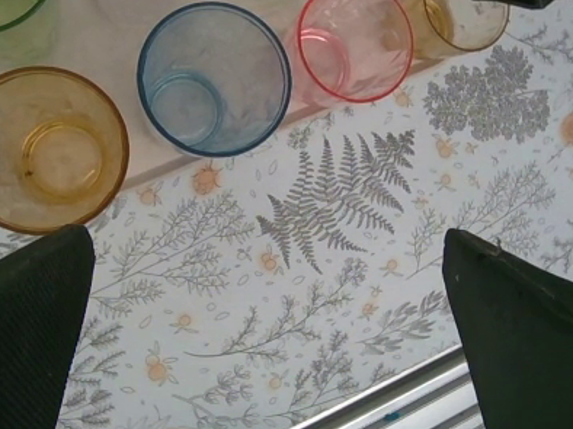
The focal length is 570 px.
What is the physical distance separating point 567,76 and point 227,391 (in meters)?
0.420

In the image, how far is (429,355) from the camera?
50.4 cm

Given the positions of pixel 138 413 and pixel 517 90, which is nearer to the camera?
pixel 138 413

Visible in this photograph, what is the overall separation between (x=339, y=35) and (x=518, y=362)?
38.2 cm

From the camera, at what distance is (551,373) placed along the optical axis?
9.6cm

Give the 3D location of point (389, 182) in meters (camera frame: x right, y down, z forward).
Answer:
(0.086, -0.028, 0.486)

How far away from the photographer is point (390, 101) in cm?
48.4

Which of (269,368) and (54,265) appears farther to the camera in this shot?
(269,368)

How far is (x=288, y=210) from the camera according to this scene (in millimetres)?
461

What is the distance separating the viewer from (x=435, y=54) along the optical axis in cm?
43.6

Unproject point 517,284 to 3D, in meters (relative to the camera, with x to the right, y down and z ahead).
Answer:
(0.042, 0.013, 0.107)

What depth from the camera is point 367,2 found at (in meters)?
0.393

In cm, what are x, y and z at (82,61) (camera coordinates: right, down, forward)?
(-15.0, -11.2, 40.4)

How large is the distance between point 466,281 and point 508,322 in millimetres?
23

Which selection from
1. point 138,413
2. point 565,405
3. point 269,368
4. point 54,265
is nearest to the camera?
point 565,405

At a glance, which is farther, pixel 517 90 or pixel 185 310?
pixel 517 90

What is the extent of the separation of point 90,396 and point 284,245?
0.599 feet

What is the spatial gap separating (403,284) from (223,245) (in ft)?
0.524

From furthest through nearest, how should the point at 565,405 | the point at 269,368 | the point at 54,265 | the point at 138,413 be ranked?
the point at 269,368
the point at 138,413
the point at 54,265
the point at 565,405

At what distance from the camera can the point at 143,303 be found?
1.408ft

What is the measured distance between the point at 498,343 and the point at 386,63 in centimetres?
37.2

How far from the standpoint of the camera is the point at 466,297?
0.134 meters

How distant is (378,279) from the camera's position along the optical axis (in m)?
0.487
